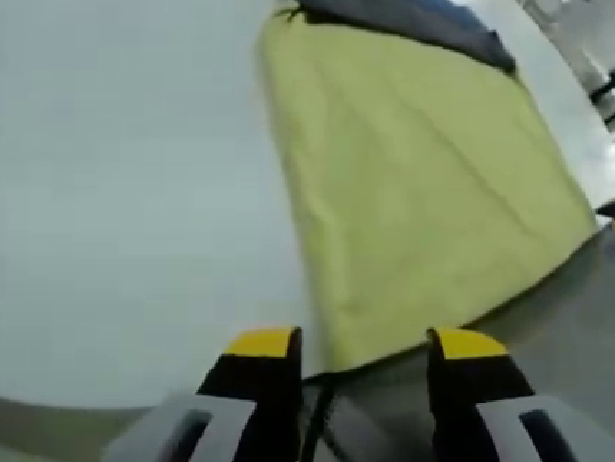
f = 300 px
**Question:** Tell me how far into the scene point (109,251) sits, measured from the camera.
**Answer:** 0.116 m

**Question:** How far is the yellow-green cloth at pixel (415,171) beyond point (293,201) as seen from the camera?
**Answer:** 0.029 m

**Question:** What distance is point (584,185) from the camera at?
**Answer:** 0.280 m

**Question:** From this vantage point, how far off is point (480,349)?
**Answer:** 0.080 m

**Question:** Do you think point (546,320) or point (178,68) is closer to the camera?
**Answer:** point (178,68)

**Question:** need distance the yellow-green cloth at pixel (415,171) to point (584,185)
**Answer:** 0.318 m

